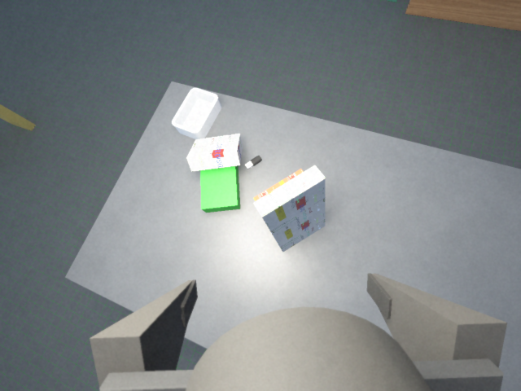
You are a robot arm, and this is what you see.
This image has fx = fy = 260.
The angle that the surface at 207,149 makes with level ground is 36 degrees.
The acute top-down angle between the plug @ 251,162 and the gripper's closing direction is 32 degrees.
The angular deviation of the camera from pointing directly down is 19 degrees.
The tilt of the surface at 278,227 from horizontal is 80 degrees.
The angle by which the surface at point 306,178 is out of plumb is 80 degrees.
